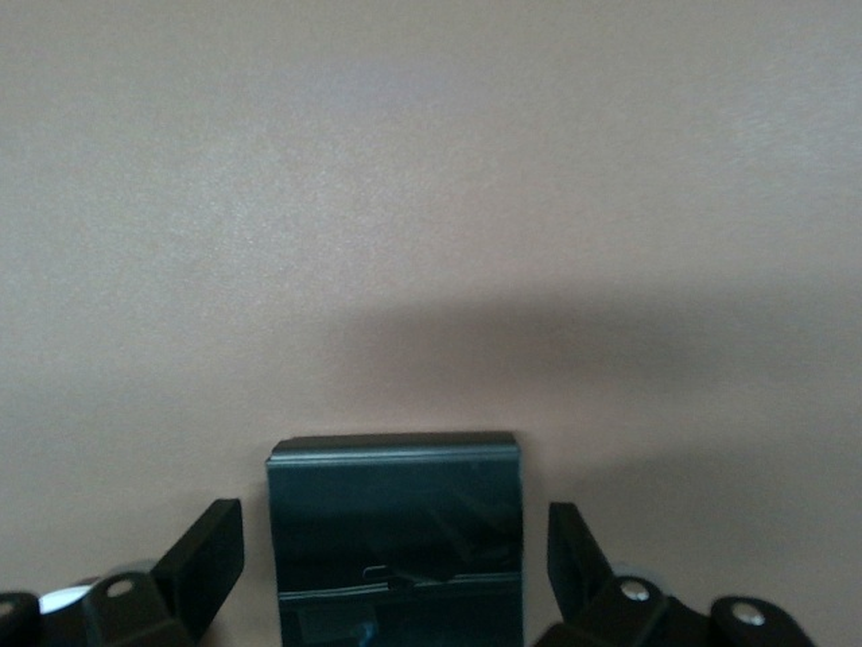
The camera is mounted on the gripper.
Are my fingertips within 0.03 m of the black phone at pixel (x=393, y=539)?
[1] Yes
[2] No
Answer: 1
